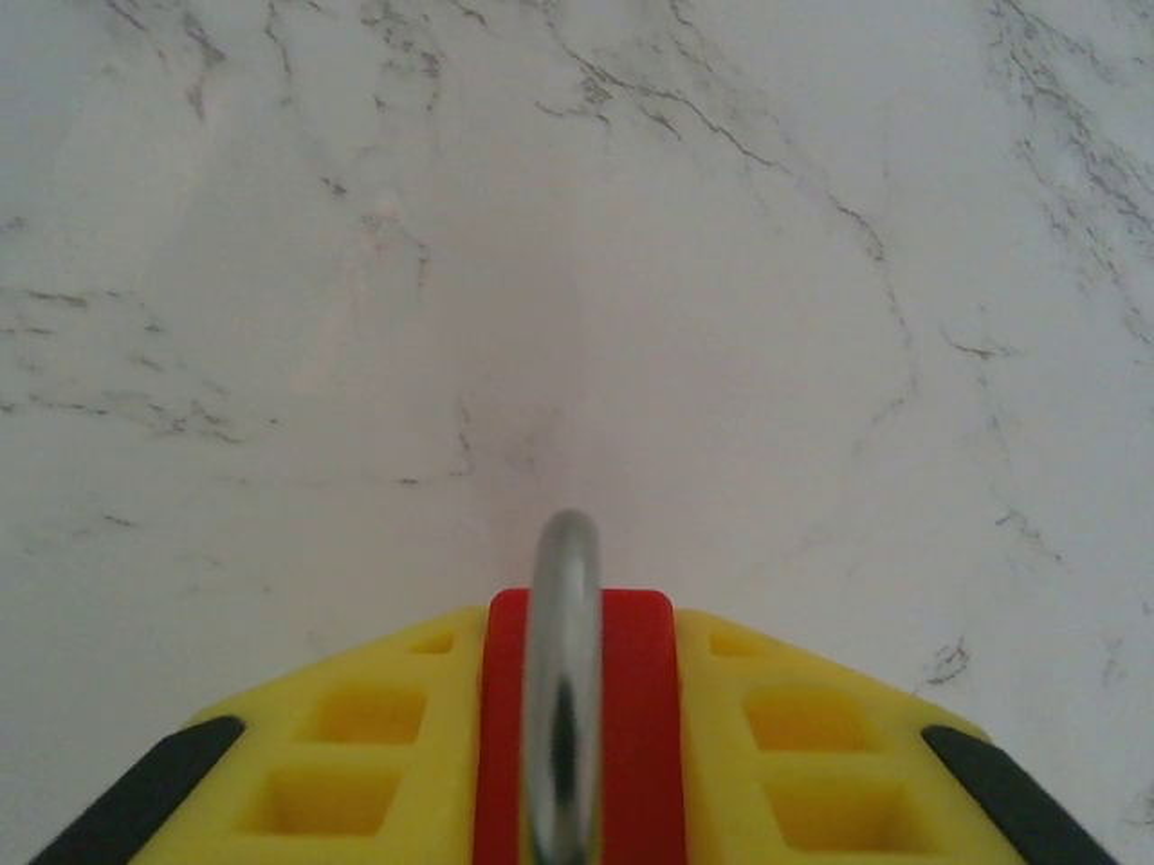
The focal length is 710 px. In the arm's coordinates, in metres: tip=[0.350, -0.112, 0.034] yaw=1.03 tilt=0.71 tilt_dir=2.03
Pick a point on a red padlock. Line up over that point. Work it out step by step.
Red padlock: at (631, 721)
Going straight down, the gripper lands at: (581, 649)
Error right in the picture ≈ -0.005 m, ignoring height (the point only appears right of the landing spot because of the viewpoint)
Error up in the picture ≈ -0.002 m
Picture right, in the arm's axes = (cos(yaw), sin(yaw)) = (cos(1.03), sin(1.03)) = (0.515, 0.857)
Picture up, in the arm's axes = (-sin(yaw), cos(yaw)) = (-0.857, 0.515)
Move = error right · picture right + error up · picture up = -0.005 · (0.515, 0.857) + (-0.002) · (-0.857, 0.515) = (-0.001, -0.005) m
Goal = tip + move = (0.350, -0.112) + (-0.001, -0.005) = (0.349, -0.117) m
Distance to move = √((-0.001)² + (-0.005)²) = 0.005 m
Lined up before moving (within 0.02 m)? 0.005 < 0.02, so yes
